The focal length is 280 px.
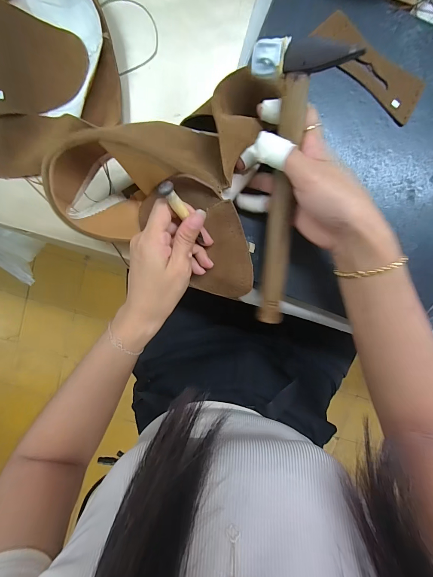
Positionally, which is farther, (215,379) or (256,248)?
(215,379)

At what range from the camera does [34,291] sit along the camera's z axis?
1130 millimetres

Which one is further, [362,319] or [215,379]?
[215,379]

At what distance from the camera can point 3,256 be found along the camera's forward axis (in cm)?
53.6

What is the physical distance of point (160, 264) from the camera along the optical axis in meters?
0.248

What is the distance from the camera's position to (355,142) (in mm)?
294

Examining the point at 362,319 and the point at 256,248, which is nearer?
the point at 362,319

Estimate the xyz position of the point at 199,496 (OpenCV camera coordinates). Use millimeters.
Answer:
(-12, 149, 197)

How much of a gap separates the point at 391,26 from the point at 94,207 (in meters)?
0.365

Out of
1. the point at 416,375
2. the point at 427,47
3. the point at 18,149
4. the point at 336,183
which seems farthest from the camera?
the point at 18,149

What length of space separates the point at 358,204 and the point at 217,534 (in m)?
0.251

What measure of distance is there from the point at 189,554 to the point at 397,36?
18.53 inches

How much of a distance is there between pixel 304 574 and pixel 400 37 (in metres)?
0.455

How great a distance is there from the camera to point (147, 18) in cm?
30.1

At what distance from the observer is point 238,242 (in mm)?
302

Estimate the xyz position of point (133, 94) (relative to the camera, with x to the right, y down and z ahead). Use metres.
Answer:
(-0.095, -0.222, 0.316)

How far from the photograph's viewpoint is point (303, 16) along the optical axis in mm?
274

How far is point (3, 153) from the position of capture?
318 mm

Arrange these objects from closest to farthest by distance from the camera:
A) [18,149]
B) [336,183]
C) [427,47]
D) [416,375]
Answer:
[336,183] < [416,375] < [427,47] < [18,149]

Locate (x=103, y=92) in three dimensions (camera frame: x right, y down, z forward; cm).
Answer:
(-12.3, -21.3, 30.1)

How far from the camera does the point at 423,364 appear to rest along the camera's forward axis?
0.790ft

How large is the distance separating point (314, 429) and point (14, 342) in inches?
47.96

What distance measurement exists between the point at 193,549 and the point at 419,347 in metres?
0.230
